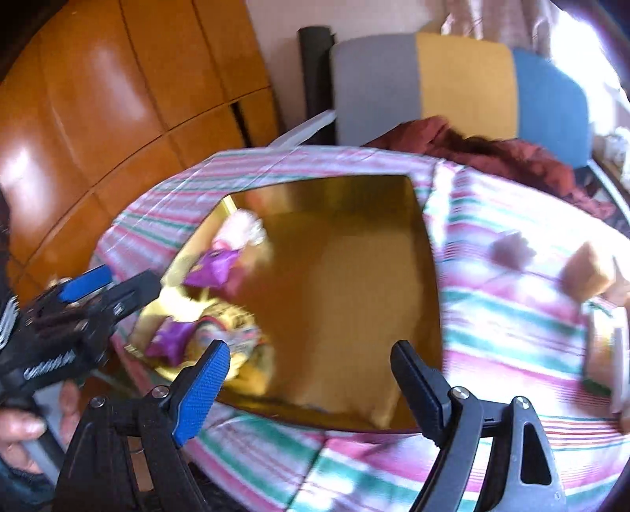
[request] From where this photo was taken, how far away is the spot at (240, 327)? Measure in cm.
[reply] In camera coordinates, the spot at (240, 327) has a depth of 19.2 centimetres.
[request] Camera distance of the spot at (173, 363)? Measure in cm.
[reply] Looking through the camera, the spot at (173, 363) is about 19.5 centimetres away.
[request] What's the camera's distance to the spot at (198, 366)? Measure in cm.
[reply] The spot at (198, 366) lies at roughly 9.0 centimetres from the camera.
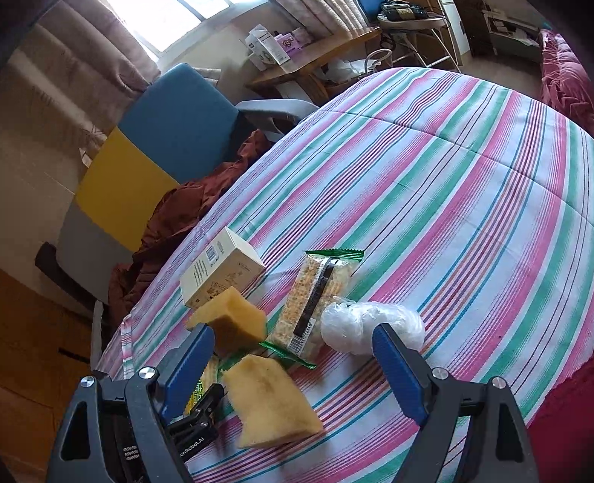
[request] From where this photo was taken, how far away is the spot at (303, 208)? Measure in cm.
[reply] In camera coordinates, the spot at (303, 208) has a depth of 29.3 centimetres.
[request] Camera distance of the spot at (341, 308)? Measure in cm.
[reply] Looking through the camera, the spot at (341, 308) is about 15.7 centimetres away.
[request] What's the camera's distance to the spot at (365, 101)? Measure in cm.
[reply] The spot at (365, 101) lies at roughly 35.7 centimetres from the camera.
